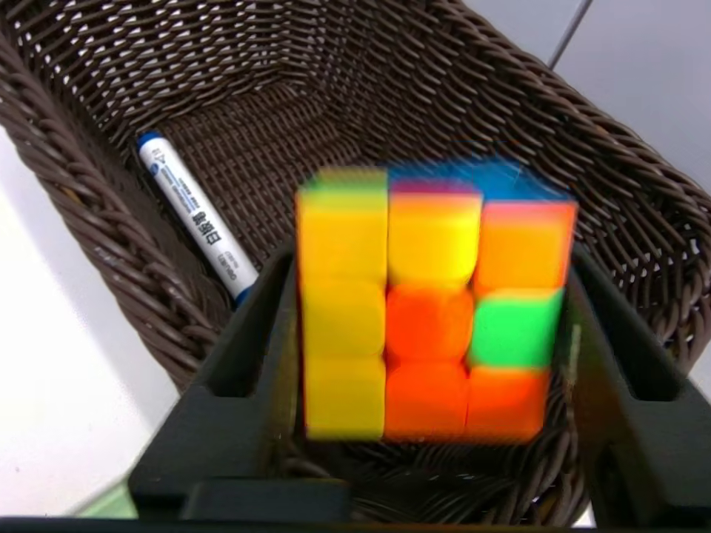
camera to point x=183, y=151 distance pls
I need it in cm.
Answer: Approx. 27.7 centimetres
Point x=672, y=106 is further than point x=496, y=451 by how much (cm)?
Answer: Approx. 3.8 centimetres
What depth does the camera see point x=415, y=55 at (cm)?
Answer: Approx. 25.4 centimetres
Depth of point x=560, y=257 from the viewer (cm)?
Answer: Approx. 10.0 centimetres
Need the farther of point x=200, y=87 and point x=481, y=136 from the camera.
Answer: Point x=200, y=87
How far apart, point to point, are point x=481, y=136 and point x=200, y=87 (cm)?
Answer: Approx. 16.8 centimetres
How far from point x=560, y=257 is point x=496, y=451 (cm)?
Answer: Approx. 7.7 centimetres
